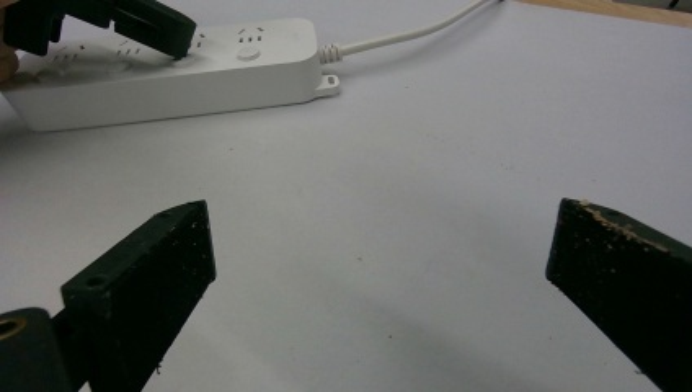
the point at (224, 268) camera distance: 16.0 cm
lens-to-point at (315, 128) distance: 22.8 cm
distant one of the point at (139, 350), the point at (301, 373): the point at (301, 373)
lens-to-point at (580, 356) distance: 13.0 cm
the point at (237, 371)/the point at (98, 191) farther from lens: the point at (98, 191)
